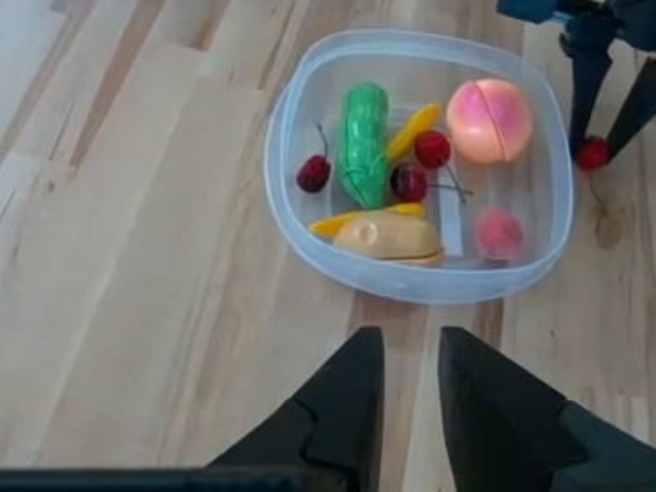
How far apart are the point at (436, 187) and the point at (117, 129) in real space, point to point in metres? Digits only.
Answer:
0.202
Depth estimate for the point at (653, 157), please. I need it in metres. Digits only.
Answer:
0.387
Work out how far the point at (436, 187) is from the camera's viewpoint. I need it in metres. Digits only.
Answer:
0.357
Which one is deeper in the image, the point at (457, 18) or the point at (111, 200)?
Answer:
point at (457, 18)
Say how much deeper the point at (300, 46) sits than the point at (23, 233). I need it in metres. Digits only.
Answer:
0.079
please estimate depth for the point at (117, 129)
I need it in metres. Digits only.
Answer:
0.366
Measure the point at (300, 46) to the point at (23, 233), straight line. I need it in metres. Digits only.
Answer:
0.216
